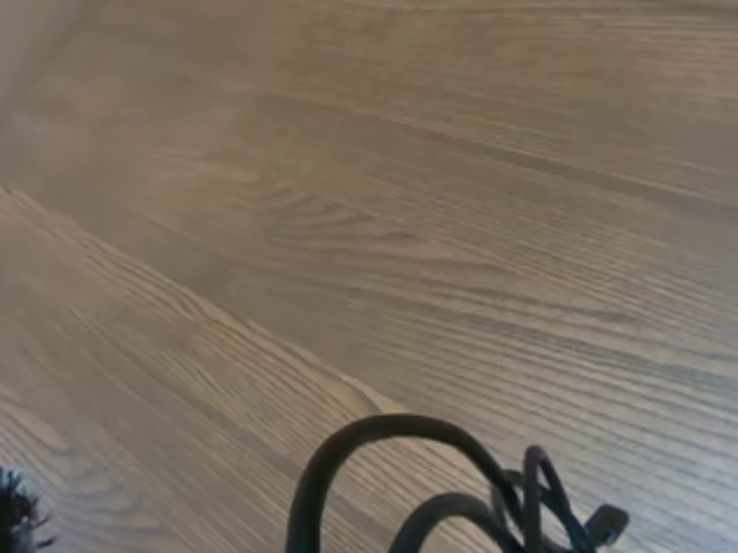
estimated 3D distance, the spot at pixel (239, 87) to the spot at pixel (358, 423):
16.2 inches.
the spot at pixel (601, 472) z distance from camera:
17.7 inches.
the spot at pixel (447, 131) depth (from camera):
24.7 inches.
